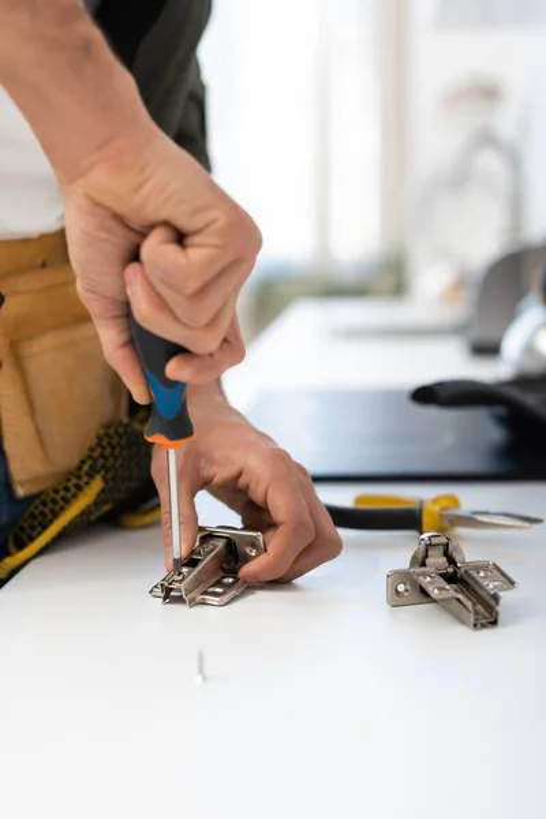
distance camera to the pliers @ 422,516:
1040 millimeters
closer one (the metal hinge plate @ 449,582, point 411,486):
The metal hinge plate @ 449,582
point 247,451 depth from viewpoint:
986 millimeters
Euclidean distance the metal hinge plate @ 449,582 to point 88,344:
296 millimeters
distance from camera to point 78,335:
1063 millimeters
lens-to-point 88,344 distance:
1072 millimeters
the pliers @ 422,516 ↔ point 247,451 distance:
128 millimeters
